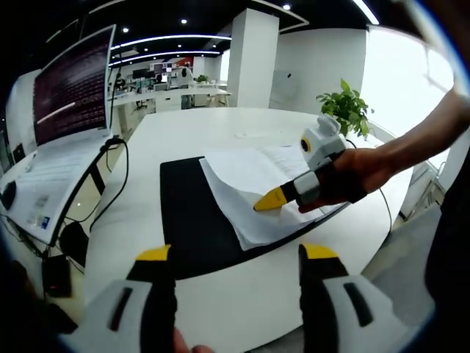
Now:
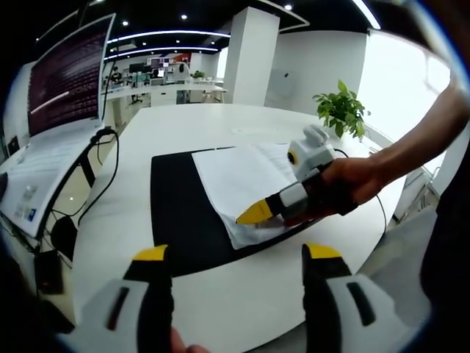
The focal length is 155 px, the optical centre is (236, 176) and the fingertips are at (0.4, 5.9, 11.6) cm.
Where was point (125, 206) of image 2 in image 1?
[136, 212]
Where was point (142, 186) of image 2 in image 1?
[151, 192]
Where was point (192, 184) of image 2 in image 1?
[200, 189]
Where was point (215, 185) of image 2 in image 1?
[223, 189]
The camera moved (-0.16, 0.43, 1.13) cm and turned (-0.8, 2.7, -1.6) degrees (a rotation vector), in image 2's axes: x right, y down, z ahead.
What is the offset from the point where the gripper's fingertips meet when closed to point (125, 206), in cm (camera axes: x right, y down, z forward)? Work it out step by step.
Same point in image 1: (136, 212)
Lens distortion: too large to triangulate
Depth by eye ≈ 23.5 cm
Right of the camera ≈ -21.1 cm
Down from the camera ≈ 5.6 cm
Offset = (right, down, depth) - fingertips = (-21.1, 5.6, 23.5) - (0.4, 5.9, 11.6) = (-21.5, -0.3, 11.9) cm
Between the fingers? no
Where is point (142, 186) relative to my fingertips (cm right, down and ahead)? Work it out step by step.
Same point in image 1: (151, 192)
Lens distortion: too large to triangulate
Depth by eye ≈ 28.5 cm
Right of the camera ≈ -20.2 cm
Down from the camera ≈ 2.0 cm
Offset = (right, down, depth) - fingertips = (-20.2, 2.0, 28.5) - (0.4, 5.9, 11.6) = (-20.6, -3.9, 16.9) cm
Between the fingers? no
